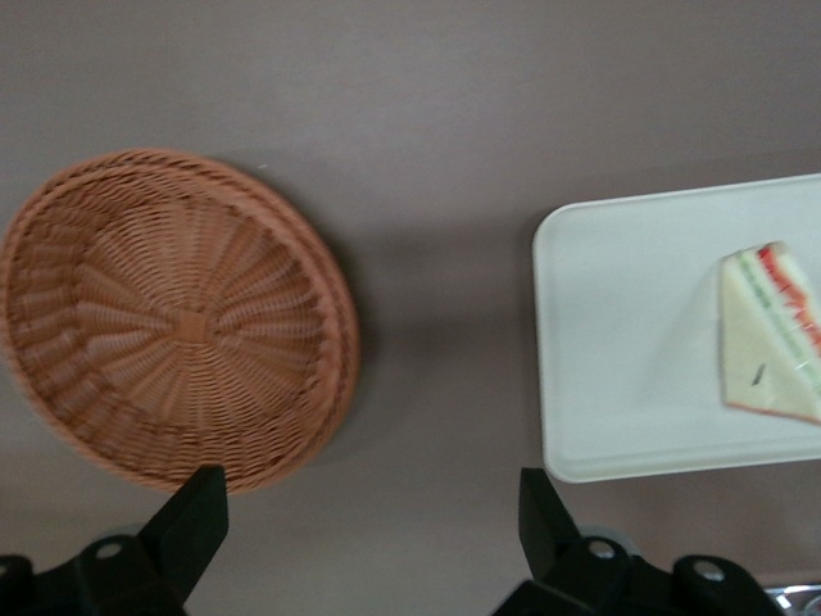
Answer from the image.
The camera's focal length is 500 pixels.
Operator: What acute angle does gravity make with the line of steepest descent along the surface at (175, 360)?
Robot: 89°.
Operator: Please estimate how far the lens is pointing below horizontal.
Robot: 73°.
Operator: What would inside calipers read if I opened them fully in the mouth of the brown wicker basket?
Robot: 27 centimeters.
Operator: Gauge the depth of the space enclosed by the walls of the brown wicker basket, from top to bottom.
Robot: 4 centimeters.
